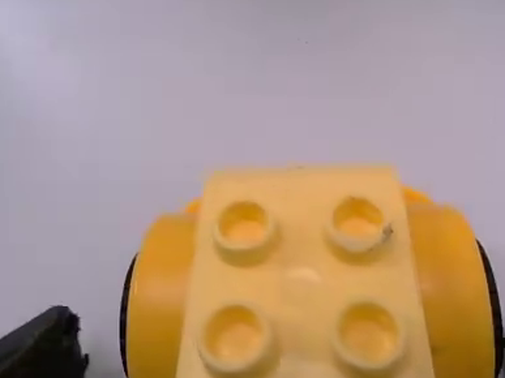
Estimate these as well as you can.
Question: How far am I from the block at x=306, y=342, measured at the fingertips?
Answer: Around 1.2 in.

